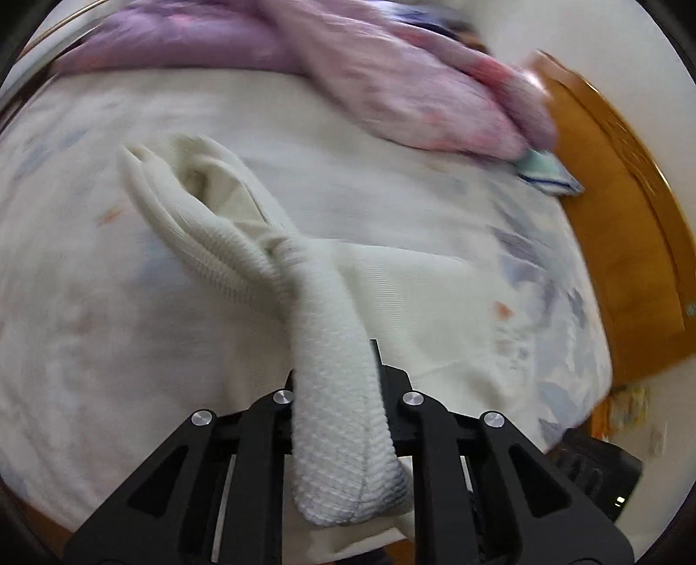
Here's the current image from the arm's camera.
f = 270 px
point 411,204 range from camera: 434mm
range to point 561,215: 818mm
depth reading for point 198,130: 322mm
